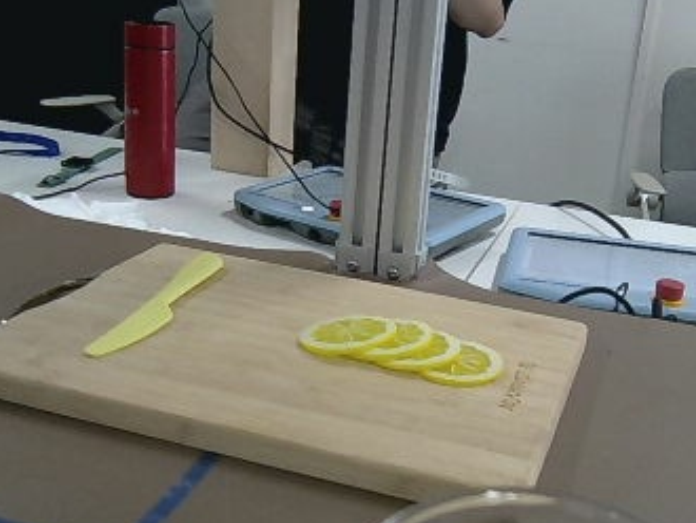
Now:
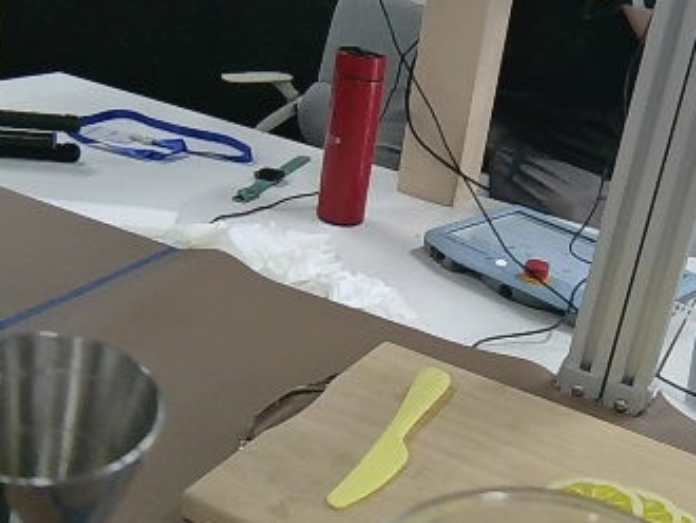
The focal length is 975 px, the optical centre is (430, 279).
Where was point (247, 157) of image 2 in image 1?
[55, 150]
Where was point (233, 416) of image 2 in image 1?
[1, 312]
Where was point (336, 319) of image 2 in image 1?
[117, 237]
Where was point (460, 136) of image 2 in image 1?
[265, 104]
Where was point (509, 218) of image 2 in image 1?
[319, 176]
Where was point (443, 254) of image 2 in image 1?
[252, 208]
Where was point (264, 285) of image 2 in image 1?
[46, 218]
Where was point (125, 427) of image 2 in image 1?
moved
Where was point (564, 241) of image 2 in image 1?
hidden
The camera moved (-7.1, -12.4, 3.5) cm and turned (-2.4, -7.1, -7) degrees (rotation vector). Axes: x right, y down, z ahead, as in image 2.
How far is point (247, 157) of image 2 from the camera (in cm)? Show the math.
Match in image 1: (55, 150)
Lens distortion: small
With the camera's turn undone = (55, 150) rotated by (2.4, 7.1, 7) degrees = (206, 78)
Parallax in y = 78 - 157 = -79 px
Pixels from centre = 78 - 279 = -201 px
Depth = (focal length * move down - pixels from centre * move ahead) / parallax = (975 * (-12.4) - (-201) * 3.5) / (-79) = (-12090 - (-703.5)) / (-79) = -11386.5 / (-79) = 144.1 cm
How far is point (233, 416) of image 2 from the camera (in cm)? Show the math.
Match in image 1: (1, 312)
Lens distortion: small
With the camera's turn undone = (1, 312) rotated by (2.4, 7.1, 7) degrees = (140, 228)
Parallax in y = 228 - 416 = -188 px
Pixels from centre = 228 - 279 = -51 px
Depth = (focal length * move down - pixels from centre * move ahead) / parallax = (975 * (-12.4) - (-51) * 3.5) / (-188) = (-12090 - (-178.5)) / (-188) = -11911.5 / (-188) = 63.4 cm
